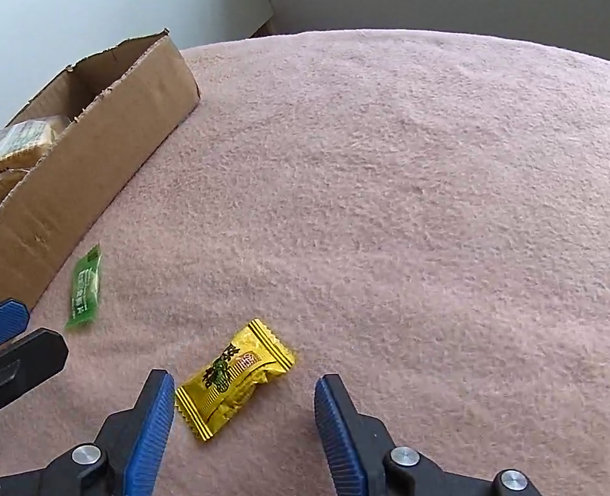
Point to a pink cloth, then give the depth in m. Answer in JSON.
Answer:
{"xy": [457, 239], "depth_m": 0.153}

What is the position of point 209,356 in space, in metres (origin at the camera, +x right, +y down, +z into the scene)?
(-0.038, 0.044, 0.148)

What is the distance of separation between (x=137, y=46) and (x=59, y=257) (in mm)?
185

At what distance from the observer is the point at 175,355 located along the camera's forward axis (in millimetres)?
152

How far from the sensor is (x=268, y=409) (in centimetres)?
12.9

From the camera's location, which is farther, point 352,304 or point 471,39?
point 471,39

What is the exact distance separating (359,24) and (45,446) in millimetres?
810

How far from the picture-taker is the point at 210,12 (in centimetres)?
57.1

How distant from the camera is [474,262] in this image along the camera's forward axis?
5.72 inches

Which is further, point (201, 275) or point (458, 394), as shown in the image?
point (201, 275)

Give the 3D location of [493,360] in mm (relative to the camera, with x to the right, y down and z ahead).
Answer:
(67, 37, 119)

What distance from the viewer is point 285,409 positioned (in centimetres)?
12.8

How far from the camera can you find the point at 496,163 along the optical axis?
17.2 centimetres

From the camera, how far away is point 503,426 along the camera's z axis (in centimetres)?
10.5

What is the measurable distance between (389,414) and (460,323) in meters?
0.042

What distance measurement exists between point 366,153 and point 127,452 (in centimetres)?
17.3

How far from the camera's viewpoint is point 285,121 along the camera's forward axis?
23.2 cm

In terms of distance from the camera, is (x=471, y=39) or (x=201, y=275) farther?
(x=471, y=39)
